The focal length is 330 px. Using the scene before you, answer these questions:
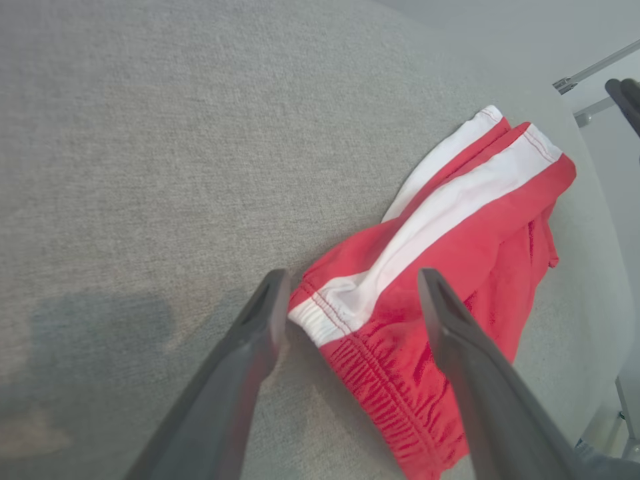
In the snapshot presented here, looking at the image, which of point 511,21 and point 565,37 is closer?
point 511,21

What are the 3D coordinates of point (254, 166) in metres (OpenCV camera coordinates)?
(-0.033, -0.037, 0.172)

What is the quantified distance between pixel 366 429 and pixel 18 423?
140 millimetres

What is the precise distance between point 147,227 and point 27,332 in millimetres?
51

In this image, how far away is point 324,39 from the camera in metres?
0.23

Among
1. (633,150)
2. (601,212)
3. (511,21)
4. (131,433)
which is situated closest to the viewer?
(131,433)

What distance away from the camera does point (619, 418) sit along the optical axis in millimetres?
1136

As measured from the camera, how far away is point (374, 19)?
0.898 feet

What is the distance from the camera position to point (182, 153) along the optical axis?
0.514ft

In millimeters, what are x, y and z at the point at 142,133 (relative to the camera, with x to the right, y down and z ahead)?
(-77, -47, 151)

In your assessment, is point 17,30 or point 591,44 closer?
point 17,30

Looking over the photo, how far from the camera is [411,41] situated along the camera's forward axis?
11.59 inches

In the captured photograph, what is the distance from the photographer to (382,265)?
15.5cm

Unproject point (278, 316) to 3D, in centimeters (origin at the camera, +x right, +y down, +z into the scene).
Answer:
(-1.1, 2.1, 9.3)

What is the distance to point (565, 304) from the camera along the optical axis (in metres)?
0.32

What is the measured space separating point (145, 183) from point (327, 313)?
9.4cm

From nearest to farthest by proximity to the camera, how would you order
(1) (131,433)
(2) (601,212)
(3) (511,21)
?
(1) (131,433) < (2) (601,212) < (3) (511,21)

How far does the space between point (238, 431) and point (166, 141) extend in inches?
5.16

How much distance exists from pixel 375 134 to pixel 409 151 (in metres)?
0.03

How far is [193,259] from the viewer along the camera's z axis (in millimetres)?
147

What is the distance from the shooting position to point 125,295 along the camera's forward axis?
0.13 metres

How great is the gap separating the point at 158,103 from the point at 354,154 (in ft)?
0.36
